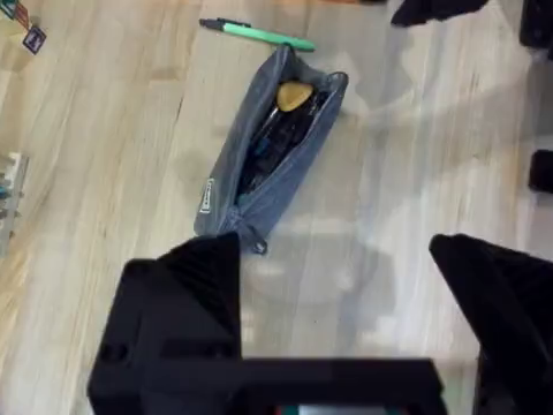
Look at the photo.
the green pen seen at (258, 34) distance from viewpoint:
51cm.
the green pen seen at (258, 34) ↔ the spot at (332, 19) distance:
9cm.
depth at the spot at (33, 309):
47cm.
the spot at (331, 281) observed depth:
47cm.
